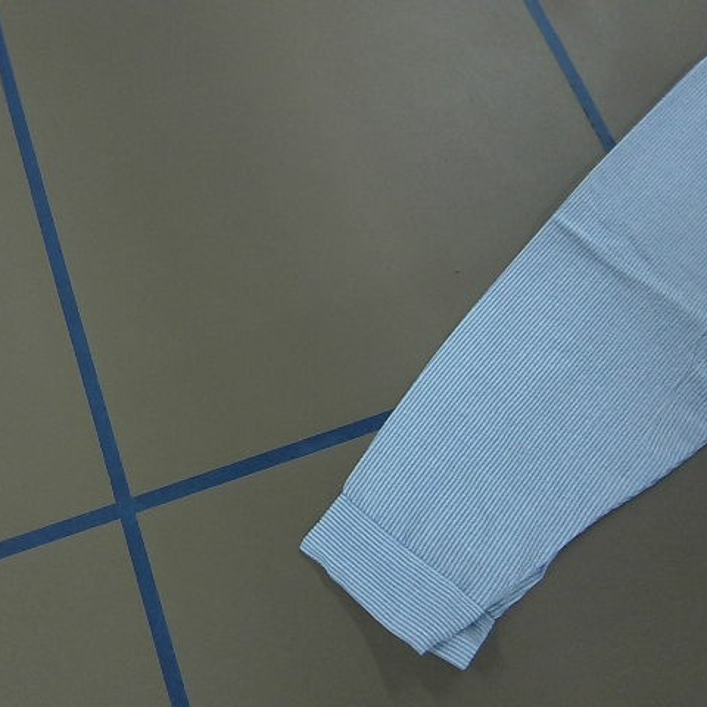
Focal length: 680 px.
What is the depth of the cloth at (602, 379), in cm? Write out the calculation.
Real span ≈ 16.3 cm
Endpoints: (494, 284), (688, 455)
Apparent span = √((688 - 494)² + (455 - 284)²) = 259 px
Distance from the camera = focal length × real span / apparent span = 680 × 16.3 / 259 = 42.8 cm
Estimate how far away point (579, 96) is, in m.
0.506
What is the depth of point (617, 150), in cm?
49.1
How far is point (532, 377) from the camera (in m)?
0.447
